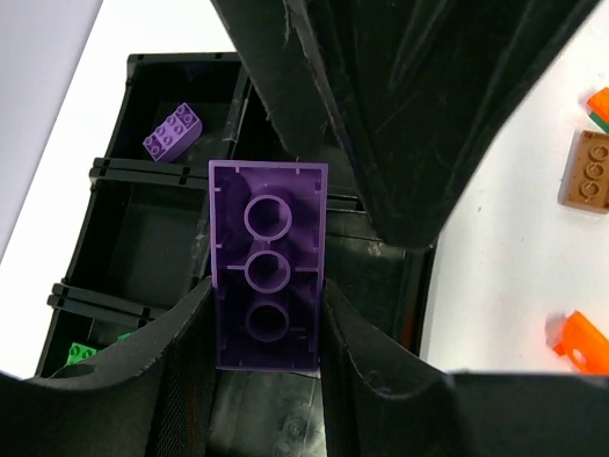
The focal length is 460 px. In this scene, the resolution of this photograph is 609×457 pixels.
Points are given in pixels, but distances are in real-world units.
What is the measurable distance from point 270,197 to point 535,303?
1.023ft

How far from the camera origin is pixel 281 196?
0.126 metres

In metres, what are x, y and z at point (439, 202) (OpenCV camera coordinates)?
(0.028, -0.005, 0.095)

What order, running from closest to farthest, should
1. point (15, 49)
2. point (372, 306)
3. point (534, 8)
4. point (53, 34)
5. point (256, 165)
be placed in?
point (534, 8) < point (256, 165) < point (372, 306) < point (15, 49) < point (53, 34)

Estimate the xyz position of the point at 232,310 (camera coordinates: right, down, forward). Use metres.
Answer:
(-0.022, 0.025, 0.138)

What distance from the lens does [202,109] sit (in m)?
0.492

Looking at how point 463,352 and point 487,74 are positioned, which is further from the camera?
point 463,352

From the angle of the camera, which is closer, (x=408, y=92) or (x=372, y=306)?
(x=408, y=92)

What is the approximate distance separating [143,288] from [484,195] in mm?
335

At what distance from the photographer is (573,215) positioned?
0.372m

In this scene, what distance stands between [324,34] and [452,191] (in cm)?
4.2

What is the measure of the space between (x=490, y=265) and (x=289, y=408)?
0.681ft

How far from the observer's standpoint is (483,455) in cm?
3.3

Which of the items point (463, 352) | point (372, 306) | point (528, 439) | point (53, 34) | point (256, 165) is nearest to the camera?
point (528, 439)

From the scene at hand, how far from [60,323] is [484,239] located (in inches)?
15.63

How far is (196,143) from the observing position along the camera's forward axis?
19.09 inches

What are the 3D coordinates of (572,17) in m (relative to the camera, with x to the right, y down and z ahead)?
(0.043, -0.034, 0.075)

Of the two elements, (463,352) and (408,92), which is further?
(463,352)

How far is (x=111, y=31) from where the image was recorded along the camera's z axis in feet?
1.868

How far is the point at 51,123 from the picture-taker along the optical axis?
1.815ft

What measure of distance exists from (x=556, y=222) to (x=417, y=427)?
0.380 m

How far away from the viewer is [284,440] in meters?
0.382

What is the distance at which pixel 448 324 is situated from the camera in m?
0.374
